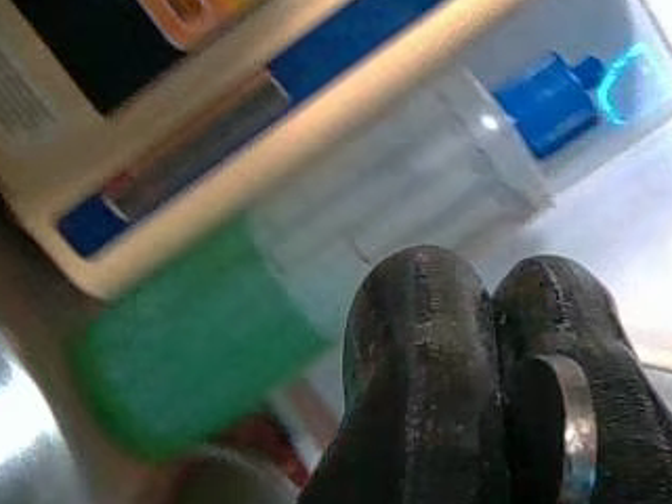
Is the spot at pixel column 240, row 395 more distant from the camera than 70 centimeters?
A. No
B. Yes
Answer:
A.
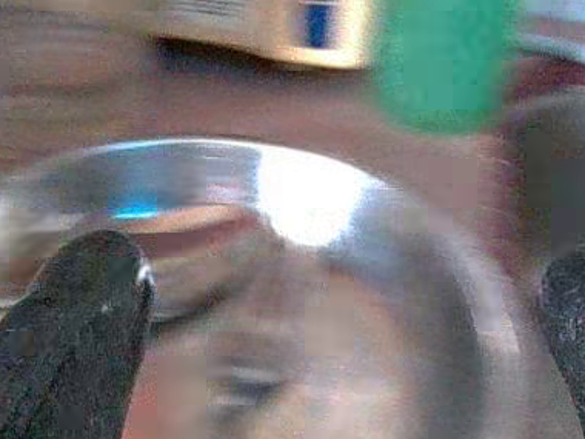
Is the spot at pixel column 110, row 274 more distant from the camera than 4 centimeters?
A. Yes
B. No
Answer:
A.
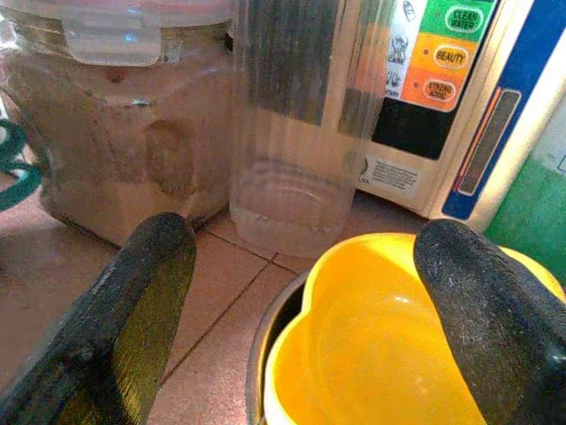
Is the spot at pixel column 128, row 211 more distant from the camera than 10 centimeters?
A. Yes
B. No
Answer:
A.
